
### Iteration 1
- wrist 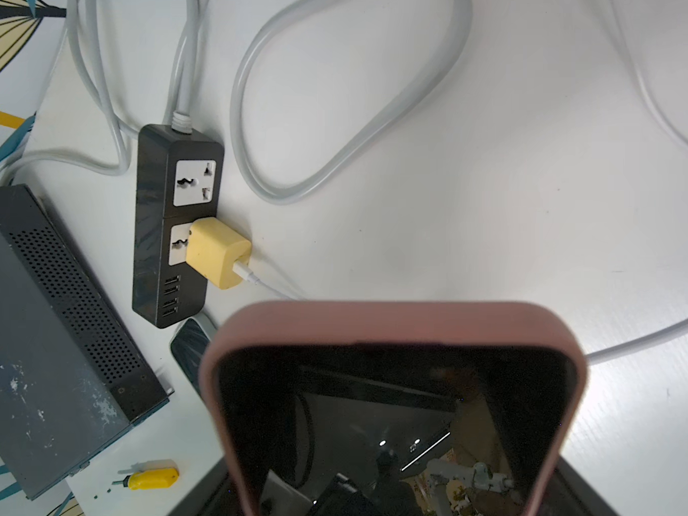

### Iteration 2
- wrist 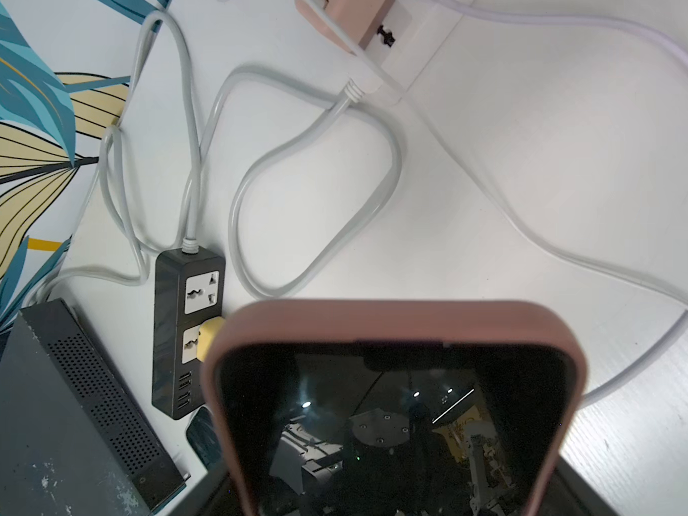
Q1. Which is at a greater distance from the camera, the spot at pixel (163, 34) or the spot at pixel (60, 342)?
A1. Farther: the spot at pixel (60, 342)

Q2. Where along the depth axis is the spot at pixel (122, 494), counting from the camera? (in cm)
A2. The camera is 44.5 cm from the spot at pixel (122, 494).

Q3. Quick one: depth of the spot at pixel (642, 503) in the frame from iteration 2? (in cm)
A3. Estimated at 18.7 cm.

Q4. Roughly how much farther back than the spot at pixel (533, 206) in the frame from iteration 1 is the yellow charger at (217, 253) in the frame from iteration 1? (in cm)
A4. Close to 10.6 cm.

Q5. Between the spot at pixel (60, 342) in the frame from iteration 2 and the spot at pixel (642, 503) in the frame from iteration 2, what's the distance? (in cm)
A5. Looks like 61.4 cm.

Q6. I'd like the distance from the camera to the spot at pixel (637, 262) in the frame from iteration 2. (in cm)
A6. Depth: 17.3 cm.

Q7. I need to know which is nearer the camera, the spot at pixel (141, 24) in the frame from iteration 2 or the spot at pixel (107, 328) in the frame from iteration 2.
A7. The spot at pixel (141, 24) in the frame from iteration 2 is closest.

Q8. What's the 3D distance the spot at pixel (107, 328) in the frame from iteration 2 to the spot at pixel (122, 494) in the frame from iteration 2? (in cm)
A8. Looks like 18.9 cm.

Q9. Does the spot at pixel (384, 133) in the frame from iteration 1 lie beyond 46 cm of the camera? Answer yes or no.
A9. No

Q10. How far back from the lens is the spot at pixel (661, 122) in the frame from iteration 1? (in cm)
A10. Looks like 14.4 cm.

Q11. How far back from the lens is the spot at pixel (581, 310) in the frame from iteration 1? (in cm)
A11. 17.9 cm from the camera.

